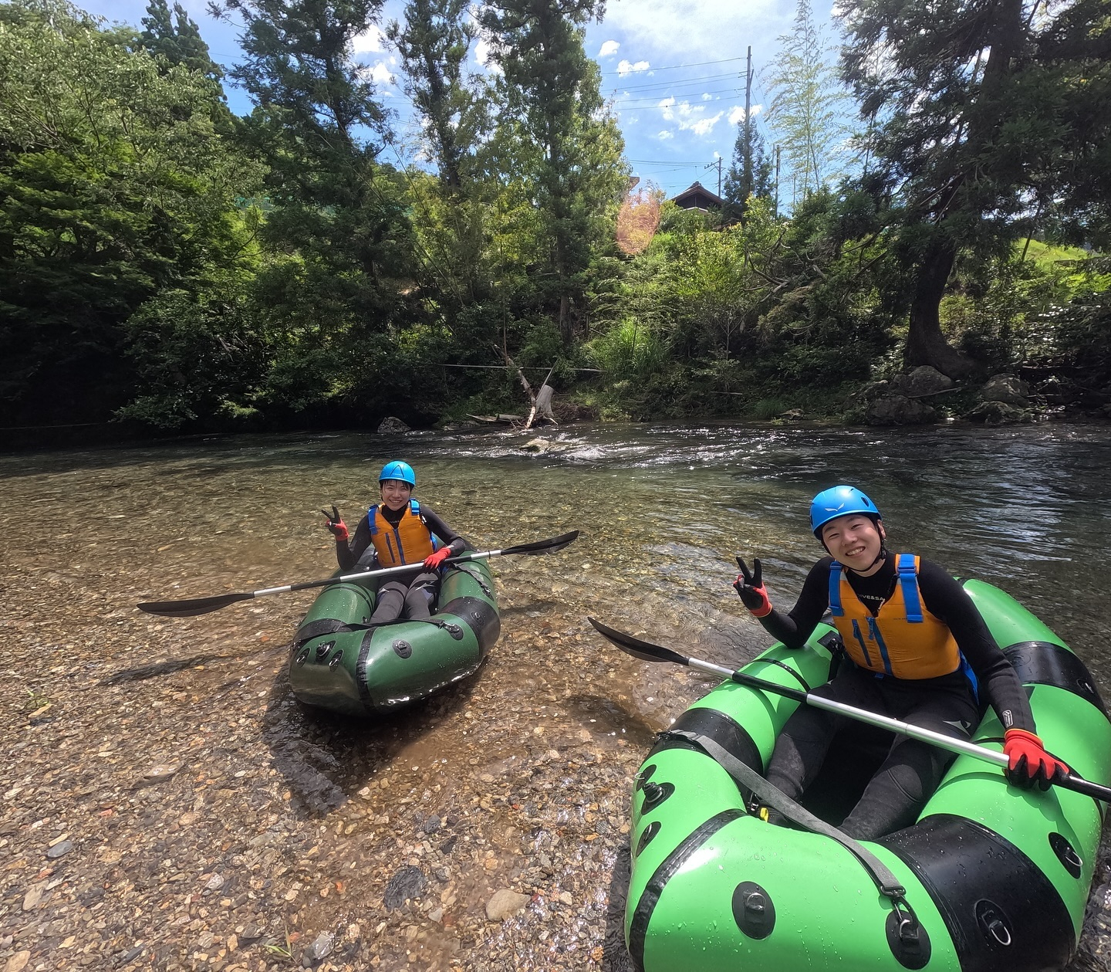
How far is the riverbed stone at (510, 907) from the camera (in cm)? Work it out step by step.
Edges: (487, 902), (528, 902)
Physical size ≈ 15.9 cm
Size in the image = 528 - 487 = 41 px
Focal length ≈ 530 px
Distance from the camera = focal length · physical size / size in the image = 530 · 15.9 / 41 = 205.5 cm
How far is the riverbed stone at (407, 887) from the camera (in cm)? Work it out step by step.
Edges: (383, 902), (425, 877)
Physical size ≈ 19.7 cm
Size in the image = √((425 - 383)² + (902 - 877)²) = 49 px
Distance from the camera = focal length · physical size / size in the image = 530 · 19.7 / 49 = 213.1 cm
